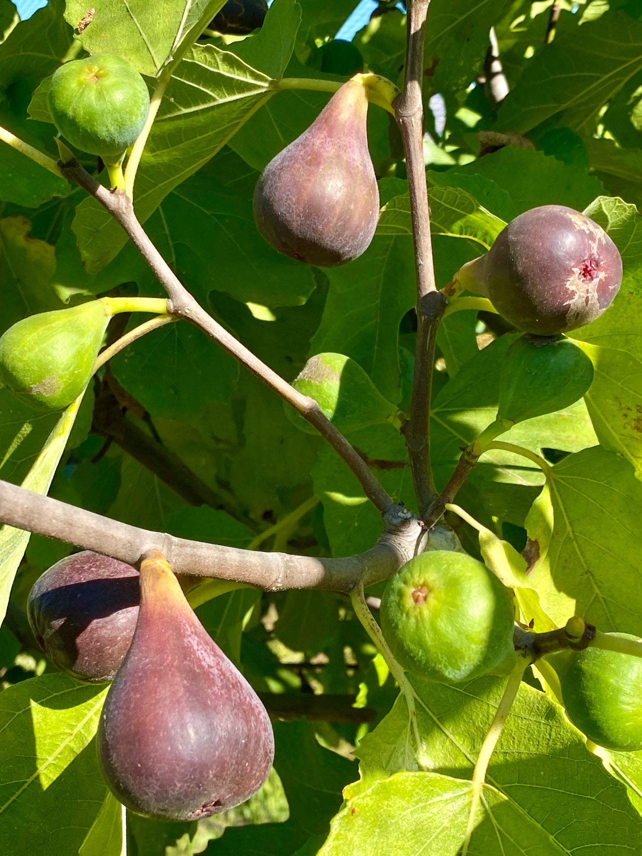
The estimated width of the fig with split skin at (x=180, y=714) is 1.7 inches.
When sizing up the fig with split skin at (x=180, y=714) and the brown branch at (x=222, y=335), the larger one is the brown branch.
In the real scene, the brown branch at (x=222, y=335) and the fig with split skin at (x=180, y=714) are separated by 5.5 inches, point to point.
The scene depth at the brown branch at (x=222, y=335) is 17.2 inches.
